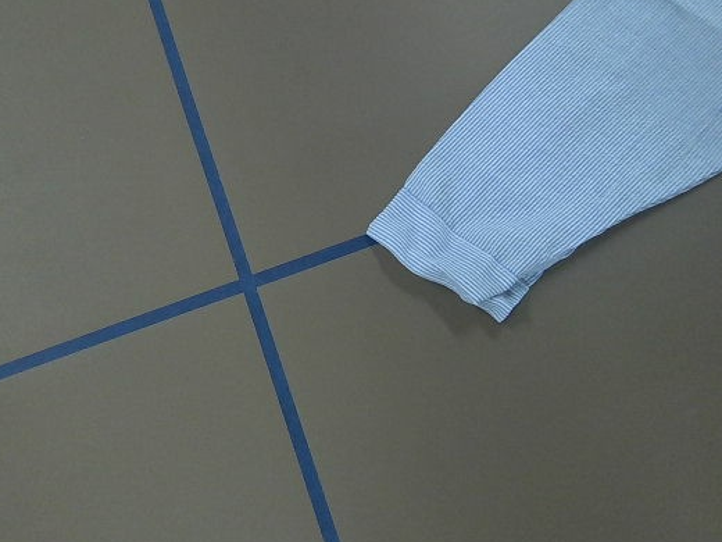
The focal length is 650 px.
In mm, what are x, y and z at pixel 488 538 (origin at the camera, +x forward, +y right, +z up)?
(432, 84, -177)

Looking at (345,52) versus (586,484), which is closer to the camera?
(586,484)

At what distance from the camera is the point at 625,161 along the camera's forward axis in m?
0.469

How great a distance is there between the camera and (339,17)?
1.610 feet

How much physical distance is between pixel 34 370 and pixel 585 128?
0.433 meters

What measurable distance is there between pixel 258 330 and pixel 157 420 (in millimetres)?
94

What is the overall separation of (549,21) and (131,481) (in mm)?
449

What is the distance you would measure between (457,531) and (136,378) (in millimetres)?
243

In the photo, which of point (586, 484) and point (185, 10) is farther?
point (185, 10)

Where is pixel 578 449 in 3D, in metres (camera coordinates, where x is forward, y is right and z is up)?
(0.439, 0.145, -0.119)

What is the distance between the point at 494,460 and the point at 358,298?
0.143 meters

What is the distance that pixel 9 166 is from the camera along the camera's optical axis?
18.86 inches

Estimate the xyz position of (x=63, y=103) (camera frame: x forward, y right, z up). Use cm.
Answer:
(48.6, -22.9, 12.9)

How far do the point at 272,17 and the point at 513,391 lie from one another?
329mm

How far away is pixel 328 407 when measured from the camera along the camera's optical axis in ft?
1.466

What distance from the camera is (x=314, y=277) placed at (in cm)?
46.1

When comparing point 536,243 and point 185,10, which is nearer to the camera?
point 536,243

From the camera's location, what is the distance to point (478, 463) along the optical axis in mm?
439

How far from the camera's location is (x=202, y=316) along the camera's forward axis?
1.502 ft

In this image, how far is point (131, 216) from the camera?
470 millimetres

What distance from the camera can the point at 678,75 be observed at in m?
0.478
